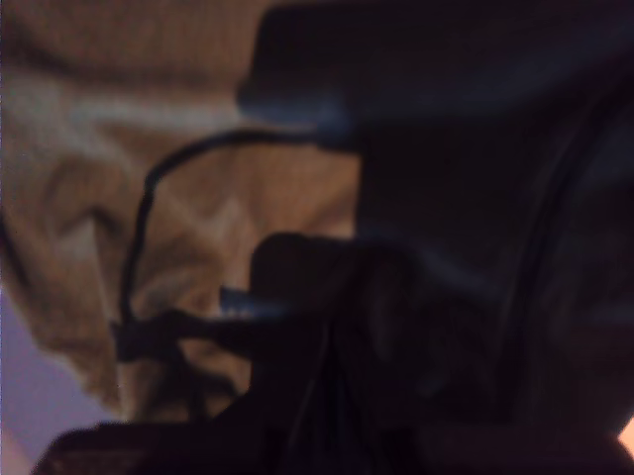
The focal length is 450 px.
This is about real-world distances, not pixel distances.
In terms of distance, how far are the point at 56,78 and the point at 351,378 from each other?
141 mm

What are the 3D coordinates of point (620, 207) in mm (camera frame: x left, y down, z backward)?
(-67, -7, -102)

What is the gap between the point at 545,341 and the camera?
0.114 metres

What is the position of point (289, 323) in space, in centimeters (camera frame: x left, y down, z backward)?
(1.0, 2.6, -13.8)

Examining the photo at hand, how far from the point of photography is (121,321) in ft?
0.528

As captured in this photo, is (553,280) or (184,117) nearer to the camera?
(553,280)

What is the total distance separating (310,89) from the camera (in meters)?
0.123

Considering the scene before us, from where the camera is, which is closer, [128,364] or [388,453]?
[388,453]

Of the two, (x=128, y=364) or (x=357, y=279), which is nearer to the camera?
(x=357, y=279)

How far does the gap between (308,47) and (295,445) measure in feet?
0.320

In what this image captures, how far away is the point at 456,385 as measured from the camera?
12.3cm

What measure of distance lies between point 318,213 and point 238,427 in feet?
0.256

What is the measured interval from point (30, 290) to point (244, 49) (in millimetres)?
125

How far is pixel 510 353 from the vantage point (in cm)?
11.7

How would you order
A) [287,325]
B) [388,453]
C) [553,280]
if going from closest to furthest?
[388,453]
[553,280]
[287,325]

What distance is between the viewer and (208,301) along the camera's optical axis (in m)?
0.147

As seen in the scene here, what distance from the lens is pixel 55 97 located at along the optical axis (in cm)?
15.6

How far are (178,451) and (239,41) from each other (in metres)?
0.110

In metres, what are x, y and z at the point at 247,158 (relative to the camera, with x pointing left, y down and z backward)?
(0.023, -0.024, -0.134)

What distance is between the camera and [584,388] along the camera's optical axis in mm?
111

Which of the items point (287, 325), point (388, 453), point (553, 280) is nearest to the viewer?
point (388, 453)

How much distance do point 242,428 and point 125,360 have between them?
124 millimetres

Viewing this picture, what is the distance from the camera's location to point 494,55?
0.106 metres
